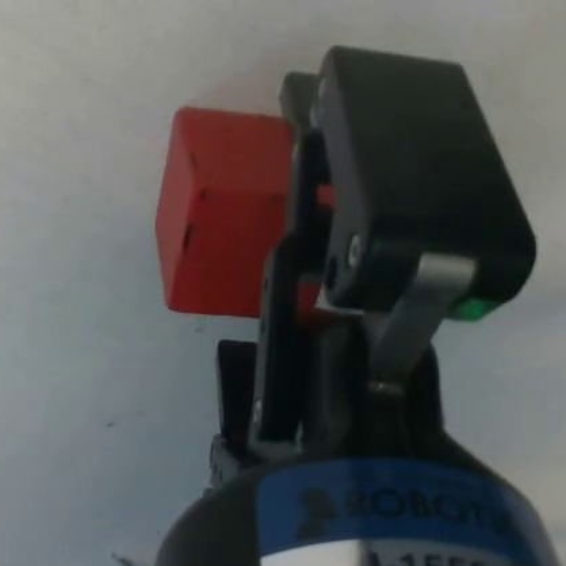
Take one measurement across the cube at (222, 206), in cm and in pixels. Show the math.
Real span ≈ 6.6 cm
Edge pixels: (209, 314), (234, 112)
Span in pixels = √((234 - 209)² + (314 - 112)²) = 204 px
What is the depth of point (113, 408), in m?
0.361
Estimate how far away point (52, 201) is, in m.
0.288
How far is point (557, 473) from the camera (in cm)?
42.1
